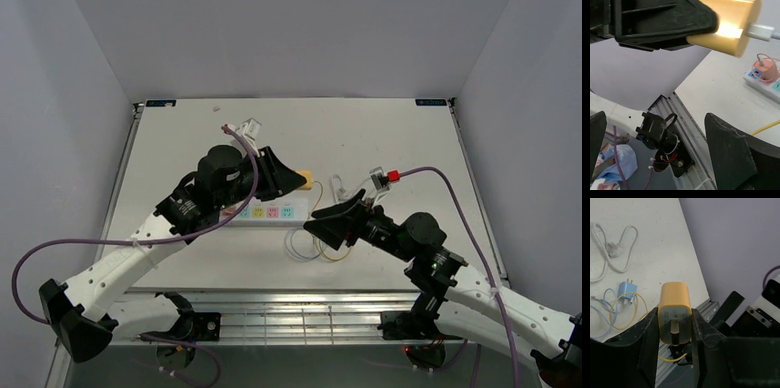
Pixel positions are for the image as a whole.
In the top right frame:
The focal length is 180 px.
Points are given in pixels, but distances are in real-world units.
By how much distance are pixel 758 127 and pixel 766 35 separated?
336mm

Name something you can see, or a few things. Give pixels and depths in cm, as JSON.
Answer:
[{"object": "pink plug", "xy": [764, 71], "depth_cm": 41.6}]

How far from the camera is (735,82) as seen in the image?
0.569 m

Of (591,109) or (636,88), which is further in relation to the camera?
(636,88)

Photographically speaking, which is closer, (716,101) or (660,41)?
(660,41)

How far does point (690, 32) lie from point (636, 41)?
5.3 cm

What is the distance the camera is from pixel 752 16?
0.441 feet

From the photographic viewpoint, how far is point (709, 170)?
457 millimetres

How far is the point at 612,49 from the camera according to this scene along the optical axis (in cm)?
68.1

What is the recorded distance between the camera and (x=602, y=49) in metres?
0.668

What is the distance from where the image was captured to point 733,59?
0.637 meters

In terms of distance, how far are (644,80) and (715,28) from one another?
2.193ft

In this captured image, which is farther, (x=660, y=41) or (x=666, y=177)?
(x=666, y=177)

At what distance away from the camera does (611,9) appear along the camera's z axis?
0.161 m

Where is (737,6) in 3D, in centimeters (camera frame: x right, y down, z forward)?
(3.5, -5.9, 12.9)

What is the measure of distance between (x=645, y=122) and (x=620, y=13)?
0.364 m

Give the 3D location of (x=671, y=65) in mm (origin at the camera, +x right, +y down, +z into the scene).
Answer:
(-59, -127, 788)

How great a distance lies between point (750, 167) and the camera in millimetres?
77
